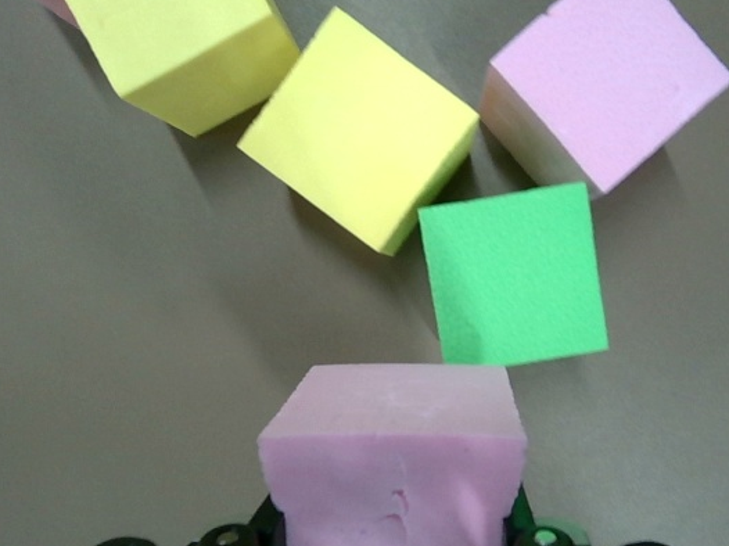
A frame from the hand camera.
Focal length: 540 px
1. Moving straight at a fixed speed, which of the pink block located at (392,463) or the yellow cube located at (362,133) would take the camera more seconds to touch?
the yellow cube
2. If this photo were printed on thin paper and viewed from the back against a light, which side would the green block located at (512,259) be on, right or left?
left
3. If the green block located at (512,259) is tapped gently on its right side as the camera sees it, so it shifts a bit, are the yellow cube located at (362,133) and the green block located at (512,259) closer together or further apart afterwards?
closer together
4. Moving your eyes downward from the top of the picture, which do you hit first: the green block located at (512,259) or the yellow cube located at (362,133)?
the yellow cube
